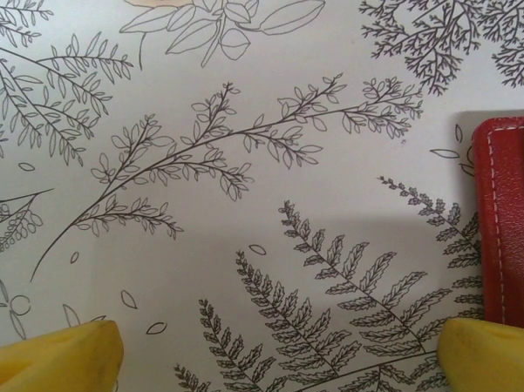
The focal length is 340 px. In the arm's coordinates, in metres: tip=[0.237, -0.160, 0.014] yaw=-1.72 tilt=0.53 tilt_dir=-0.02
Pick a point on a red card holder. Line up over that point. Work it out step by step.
Red card holder: pixel (510, 279)
Where the gripper would land: (289, 330)
Error right in the picture ≈ 0.057 m
Error up in the picture ≈ 0.015 m
Picture right, in the arm's axes = (cos(yaw), sin(yaw)) = (cos(-1.72), sin(-1.72)) = (-0.149, -0.989)
Picture up, in the arm's axes = (-sin(yaw), cos(yaw)) = (0.989, -0.149)
Move = error right * picture right + error up * picture up = 0.057 * (-0.149, -0.989) + 0.015 * (0.989, -0.149) = (0.006, -0.059) m
Goal = tip + move = (0.237, -0.160) + (0.006, -0.059) = (0.243, -0.219) m
Distance to move = sqrt(0.006^2 + (-0.059)^2) = 0.059 m
Lined up already (within 0.02 m)? 0.059 >= 0.02, so no
